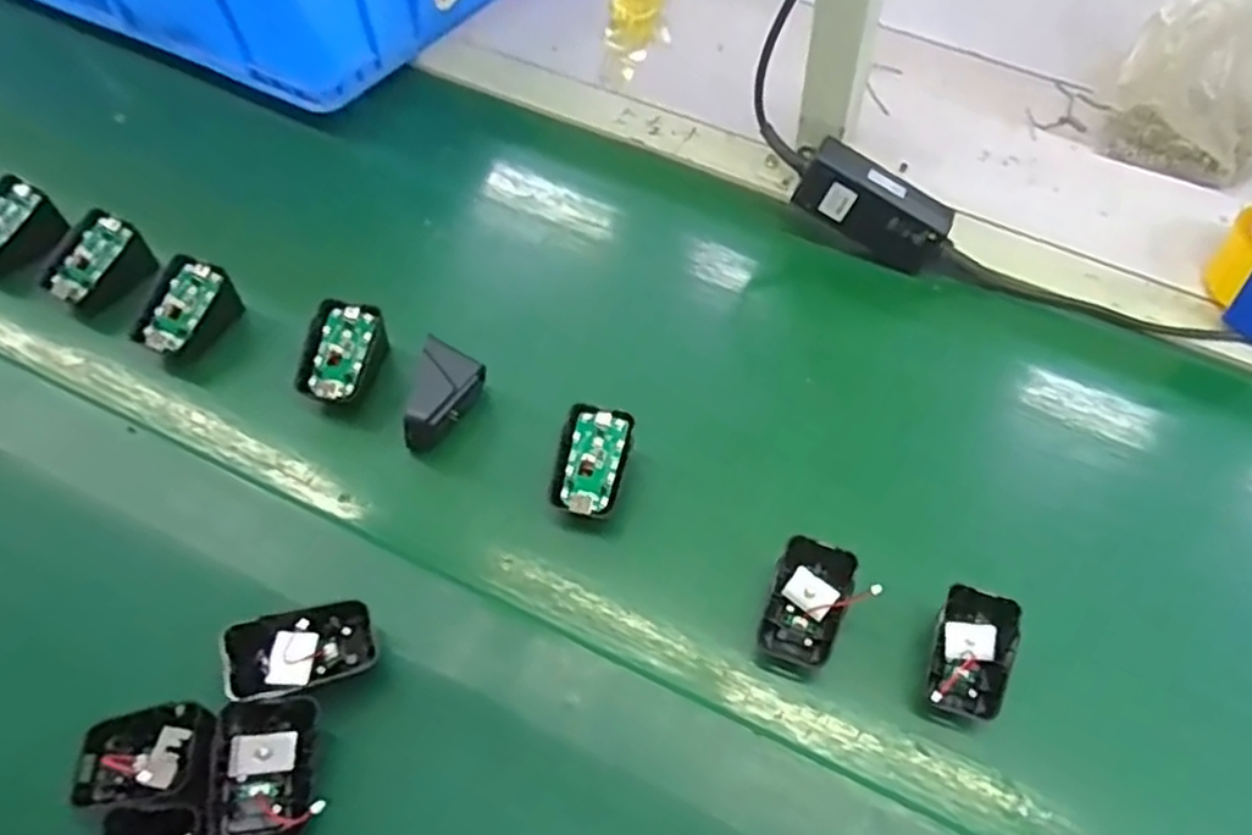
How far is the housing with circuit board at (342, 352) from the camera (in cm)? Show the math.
Edge pixels: (360, 304), (328, 404)
True span ≈ 7.0 cm
Span in the image = sqrt((360 - 328)^2 + (404 - 304)^2) = 105 px
Focal length ≈ 810 px
Depth = focal length * true span / span in the image = 810 * 7.0 / 105 = 54.0 cm
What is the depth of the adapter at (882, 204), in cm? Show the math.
Edge pixels: (806, 165), (941, 250)
True span ≈ 12.0 cm
Span in the image = sqrt((941 - 806)^2 + (250 - 165)^2) = 160 px
Depth = focal length * true span / span in the image = 810 * 12.0 / 160 = 60.8 cm
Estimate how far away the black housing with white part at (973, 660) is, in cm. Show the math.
Edge pixels: (989, 593), (954, 717)
True span ≈ 7.3 cm
Span in the image = sqrt((989 - 954)^2 + (717 - 593)^2) = 129 px
Depth = focal length * true span / span in the image = 810 * 7.3 / 129 = 45.8 cm
